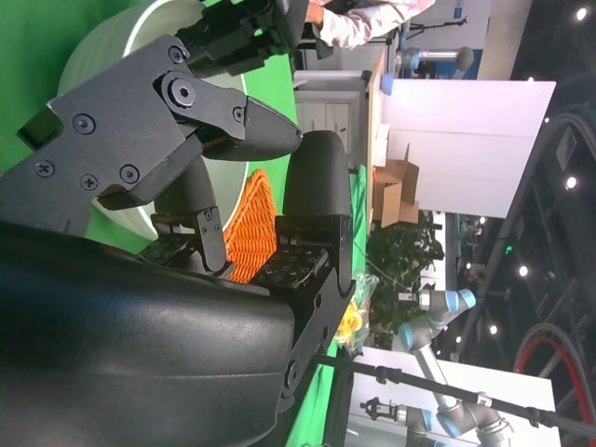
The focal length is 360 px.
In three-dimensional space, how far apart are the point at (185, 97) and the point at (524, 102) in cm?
257 cm
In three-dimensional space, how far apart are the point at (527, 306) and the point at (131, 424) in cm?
557 cm
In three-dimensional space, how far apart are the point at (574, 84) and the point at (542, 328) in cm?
275 cm
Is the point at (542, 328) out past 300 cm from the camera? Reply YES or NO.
YES
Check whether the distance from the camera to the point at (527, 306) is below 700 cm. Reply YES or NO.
YES
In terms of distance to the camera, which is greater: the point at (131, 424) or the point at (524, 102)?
the point at (524, 102)
